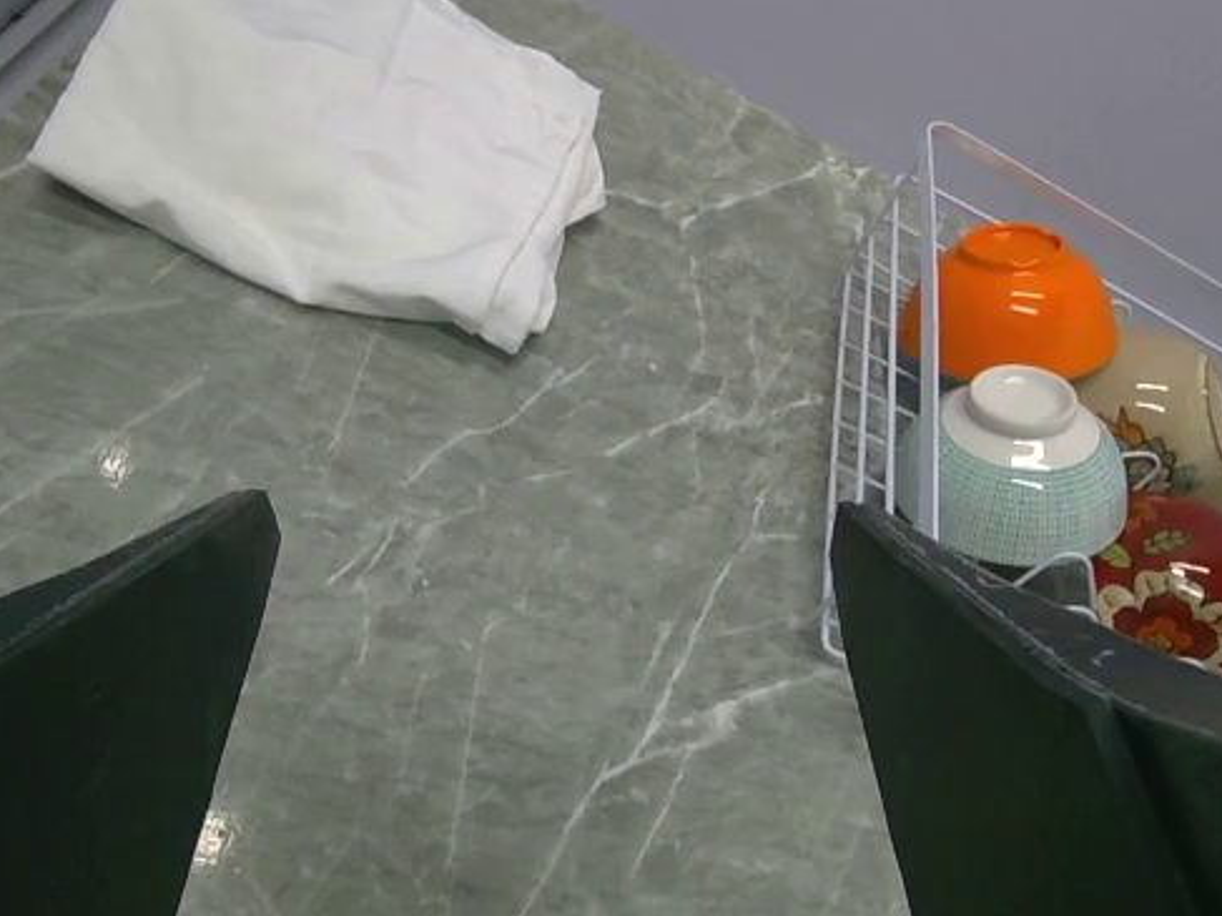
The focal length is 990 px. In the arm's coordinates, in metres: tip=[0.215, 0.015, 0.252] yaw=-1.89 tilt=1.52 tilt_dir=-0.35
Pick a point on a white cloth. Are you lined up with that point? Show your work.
White cloth: pixel (329, 134)
Spot straight below the gripper: (264, 837)
Gap right in the picture: about -0.038 m (measured parallel to the ground, though from here the point appears right of the landing spot)
Gap up in the picture: about 0.298 m
Picture right, in the arm's axes = (cos(yaw), sin(yaw)) = (cos(-1.89), sin(-1.89)) = (-0.314, -0.949)
Picture up, in the arm's axes = (-sin(yaw), cos(yaw)) = (0.949, -0.314)
Move = gap right * picture right + gap up * picture up = -0.038 * (-0.314, -0.949) + 0.298 * (0.949, -0.314) = (0.295, -0.058) m
New position = tip + move = (0.215, 0.015) + (0.295, -0.058) = (0.510, -0.043) m
Distance to move = sqrt(0.295^2 + (-0.058)^2) = 0.301 m
Lined up (within 0.02 m)? 0.301 >= 0.02, so no
